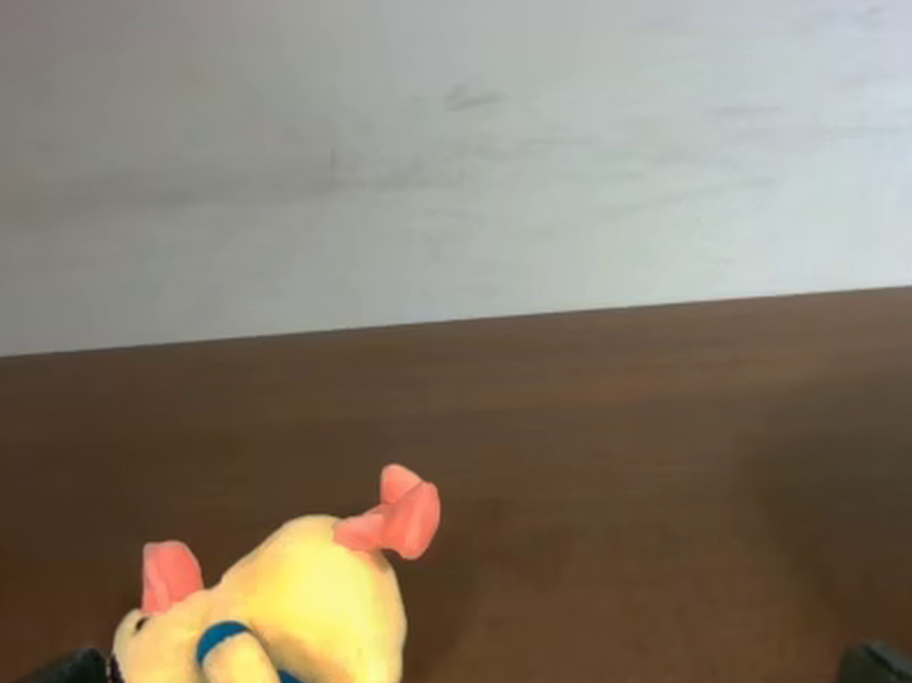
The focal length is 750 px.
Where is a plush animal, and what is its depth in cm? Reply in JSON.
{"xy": [297, 626], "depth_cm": 28.7}
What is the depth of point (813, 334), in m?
0.542
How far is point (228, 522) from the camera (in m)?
0.418
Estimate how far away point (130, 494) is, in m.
0.452
